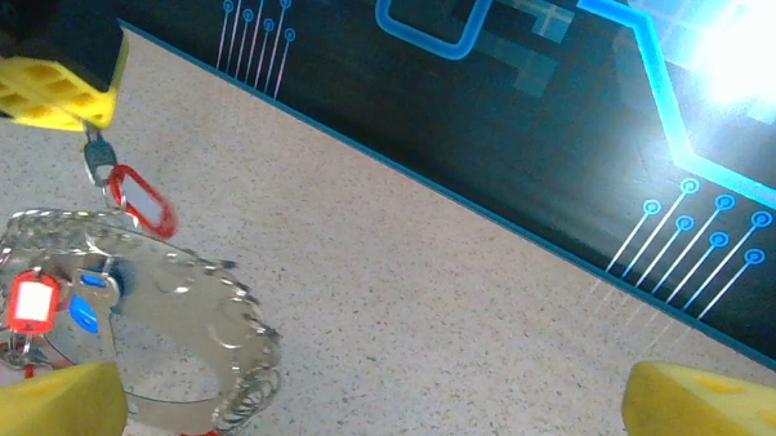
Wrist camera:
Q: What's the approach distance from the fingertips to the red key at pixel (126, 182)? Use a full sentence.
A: Measured along the approach axis, the fingertips are short of the red key at pixel (126, 182) by 14.8 centimetres.
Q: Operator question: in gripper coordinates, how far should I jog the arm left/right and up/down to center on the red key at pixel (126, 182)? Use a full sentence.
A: The sideways and vertical offset from the gripper's axis to the red key at pixel (126, 182) is 11.5 centimetres to the left and 2.6 centimetres down.
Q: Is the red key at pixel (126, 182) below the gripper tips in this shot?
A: No.
